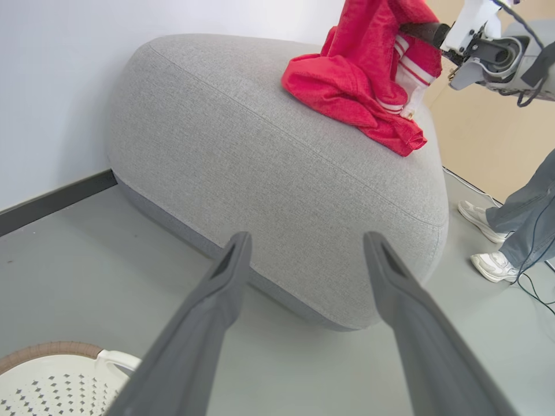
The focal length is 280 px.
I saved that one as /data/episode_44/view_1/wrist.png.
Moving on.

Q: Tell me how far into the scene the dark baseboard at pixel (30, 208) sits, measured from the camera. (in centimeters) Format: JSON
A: {"result_cm": 47.3}
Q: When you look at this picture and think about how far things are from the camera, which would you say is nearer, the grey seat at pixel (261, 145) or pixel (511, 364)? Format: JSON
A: {"result": "grey seat at pixel (261, 145)"}
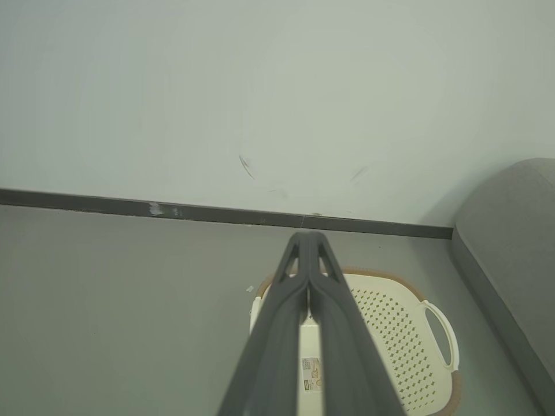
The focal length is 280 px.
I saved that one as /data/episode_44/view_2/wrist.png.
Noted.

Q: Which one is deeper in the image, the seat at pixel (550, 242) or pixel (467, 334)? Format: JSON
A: {"result": "pixel (467, 334)"}
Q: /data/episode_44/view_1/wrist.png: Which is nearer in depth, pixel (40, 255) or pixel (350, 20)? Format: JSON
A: {"result": "pixel (350, 20)"}
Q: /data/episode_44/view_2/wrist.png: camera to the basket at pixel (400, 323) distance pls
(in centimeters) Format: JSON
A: {"result_cm": 46.8}
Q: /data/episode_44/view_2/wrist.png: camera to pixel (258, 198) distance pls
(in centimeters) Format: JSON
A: {"result_cm": 66.4}
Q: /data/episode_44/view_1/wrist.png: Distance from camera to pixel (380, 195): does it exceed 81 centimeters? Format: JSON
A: {"result": false}
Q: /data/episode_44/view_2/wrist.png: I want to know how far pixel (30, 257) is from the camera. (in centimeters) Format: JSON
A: {"result_cm": 53.2}
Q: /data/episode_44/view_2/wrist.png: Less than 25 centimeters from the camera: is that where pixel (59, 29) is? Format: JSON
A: {"result": false}
